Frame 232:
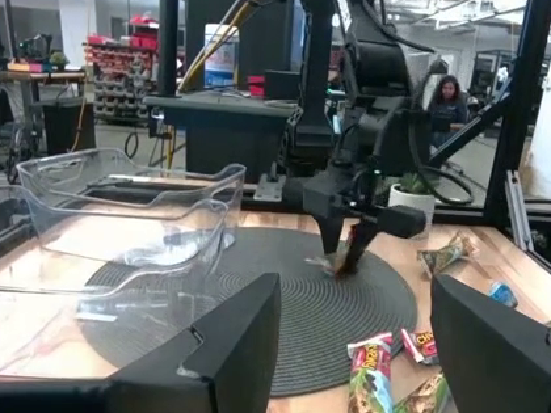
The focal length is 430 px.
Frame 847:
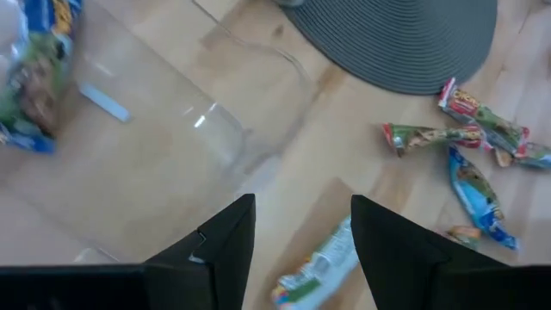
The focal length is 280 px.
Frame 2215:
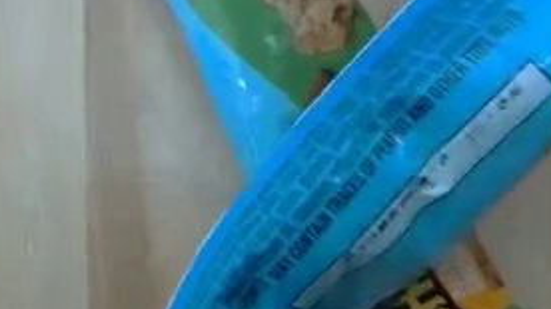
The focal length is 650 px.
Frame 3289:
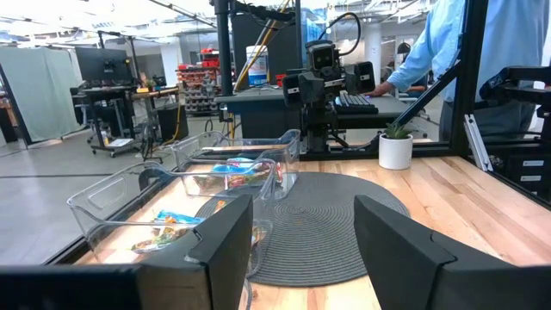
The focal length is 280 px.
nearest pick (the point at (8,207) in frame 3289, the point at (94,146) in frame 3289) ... The point at (8,207) in frame 3289
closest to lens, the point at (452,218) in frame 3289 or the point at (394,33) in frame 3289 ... The point at (452,218) in frame 3289
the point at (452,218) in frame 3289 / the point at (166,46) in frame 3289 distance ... 456.4 centimeters
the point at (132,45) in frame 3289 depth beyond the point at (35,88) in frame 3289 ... 96.0 centimeters
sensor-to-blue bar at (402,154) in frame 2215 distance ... 9.2 centimeters
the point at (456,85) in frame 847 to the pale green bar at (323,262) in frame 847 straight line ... 28.6 centimeters
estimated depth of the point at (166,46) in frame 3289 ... 415.6 centimeters
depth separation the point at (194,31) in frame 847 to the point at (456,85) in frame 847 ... 9.6 centimeters
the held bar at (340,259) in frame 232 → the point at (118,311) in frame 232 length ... 25.1 centimeters
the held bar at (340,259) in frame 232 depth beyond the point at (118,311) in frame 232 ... 10.0 centimeters
